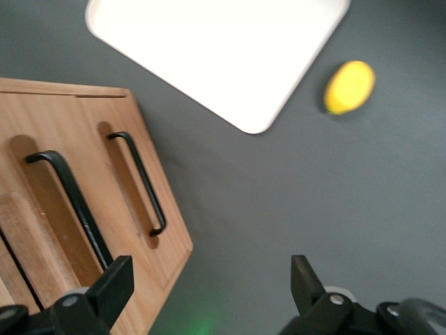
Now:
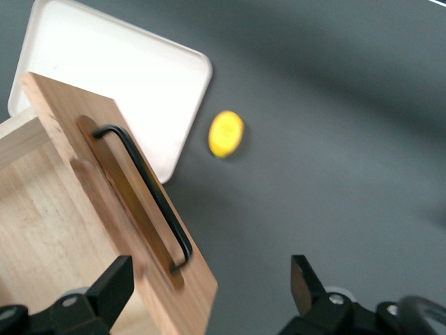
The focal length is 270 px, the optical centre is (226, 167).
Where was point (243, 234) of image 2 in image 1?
[334, 204]
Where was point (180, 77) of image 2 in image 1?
[308, 7]
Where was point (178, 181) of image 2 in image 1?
[275, 133]
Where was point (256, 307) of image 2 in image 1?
[327, 278]
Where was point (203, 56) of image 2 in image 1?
out of view
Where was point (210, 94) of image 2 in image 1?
[338, 36]
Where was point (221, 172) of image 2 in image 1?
[328, 132]
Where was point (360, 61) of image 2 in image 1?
out of view
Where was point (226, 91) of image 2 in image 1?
[360, 35]
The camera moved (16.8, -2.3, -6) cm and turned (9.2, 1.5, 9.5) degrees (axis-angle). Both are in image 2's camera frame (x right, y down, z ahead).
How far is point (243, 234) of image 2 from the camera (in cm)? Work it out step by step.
Same point in image 1: (334, 204)
Lens distortion: small
Without the rotation = (334, 204) rotated by (-9.2, -1.5, -9.5) degrees = (337, 230)
Parallax in x = 337 - 243 = 94 px
Pixels from centre = 337 - 226 = 111 px
Depth = (focal length * move right - pixels from centre * move ahead) / parallax = (270 * 16.8 - 111 * (-6)) / 94 = (4536 - (-666)) / 94 = 5202 / 94 = 55.3 cm
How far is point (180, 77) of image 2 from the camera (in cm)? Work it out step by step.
Same point in image 1: (308, 7)
Lens distortion: small
Without the rotation = (308, 7) rotated by (-9.2, -1.5, -9.5) degrees = (273, 52)
Parallax in x = 273 - 180 = 93 px
Pixels from centre = 273 - 226 = 47 px
Depth = (focal length * move right - pixels from centre * move ahead) / parallax = (270 * 16.8 - 47 * (-6)) / 93 = (4536 - (-282)) / 93 = 4818 / 93 = 51.8 cm
